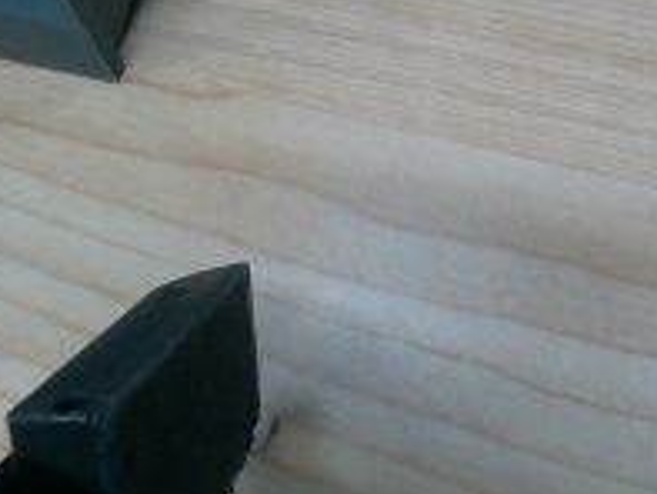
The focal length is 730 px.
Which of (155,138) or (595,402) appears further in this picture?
(155,138)

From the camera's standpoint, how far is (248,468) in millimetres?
107

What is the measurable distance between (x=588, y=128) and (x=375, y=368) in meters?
0.06

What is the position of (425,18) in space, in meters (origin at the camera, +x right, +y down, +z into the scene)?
(0.019, -0.045, 0.144)

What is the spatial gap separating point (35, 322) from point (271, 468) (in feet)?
0.15

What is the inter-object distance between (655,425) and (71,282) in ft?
0.31

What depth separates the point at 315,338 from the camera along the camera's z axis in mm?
115

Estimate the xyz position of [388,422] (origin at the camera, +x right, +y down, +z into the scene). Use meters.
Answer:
(0.009, 0.026, 0.106)

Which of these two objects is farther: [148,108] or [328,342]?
[148,108]

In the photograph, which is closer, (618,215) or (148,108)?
(618,215)

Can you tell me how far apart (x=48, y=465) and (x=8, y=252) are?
0.249 ft

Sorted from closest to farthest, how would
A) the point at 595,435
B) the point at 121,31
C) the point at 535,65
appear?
1. the point at 595,435
2. the point at 535,65
3. the point at 121,31

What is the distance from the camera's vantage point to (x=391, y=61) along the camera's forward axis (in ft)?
0.46

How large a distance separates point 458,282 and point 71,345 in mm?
62

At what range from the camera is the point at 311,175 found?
13.1cm

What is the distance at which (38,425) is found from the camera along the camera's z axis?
2.58 inches

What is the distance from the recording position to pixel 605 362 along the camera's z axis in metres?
0.10

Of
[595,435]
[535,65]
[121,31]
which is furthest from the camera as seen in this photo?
[121,31]

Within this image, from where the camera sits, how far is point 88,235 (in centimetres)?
13.3

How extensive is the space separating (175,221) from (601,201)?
0.239 feet

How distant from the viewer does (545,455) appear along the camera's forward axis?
0.325 feet

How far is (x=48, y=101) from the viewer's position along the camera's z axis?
150mm

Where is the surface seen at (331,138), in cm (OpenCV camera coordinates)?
(0.1, -1.9, 13.4)
